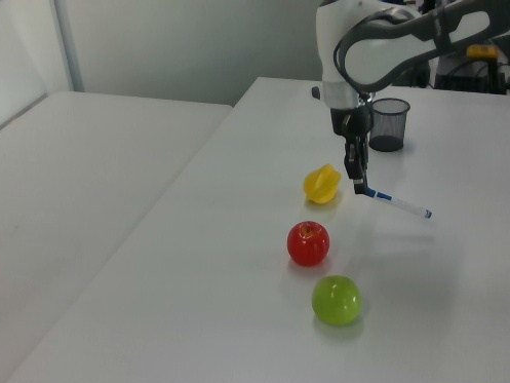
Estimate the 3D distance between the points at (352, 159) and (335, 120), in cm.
7.7
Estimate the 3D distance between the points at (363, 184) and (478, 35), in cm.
37.8
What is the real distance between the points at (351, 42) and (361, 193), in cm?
33.7
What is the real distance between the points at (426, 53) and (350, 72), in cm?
11.3
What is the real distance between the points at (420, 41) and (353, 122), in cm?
23.1
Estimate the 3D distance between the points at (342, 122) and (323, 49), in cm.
13.2
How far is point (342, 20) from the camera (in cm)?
101.3
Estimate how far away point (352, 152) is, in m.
1.121
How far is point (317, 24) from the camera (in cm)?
104.4
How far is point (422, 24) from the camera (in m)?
0.880
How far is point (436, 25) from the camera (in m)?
0.871
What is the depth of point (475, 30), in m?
0.855
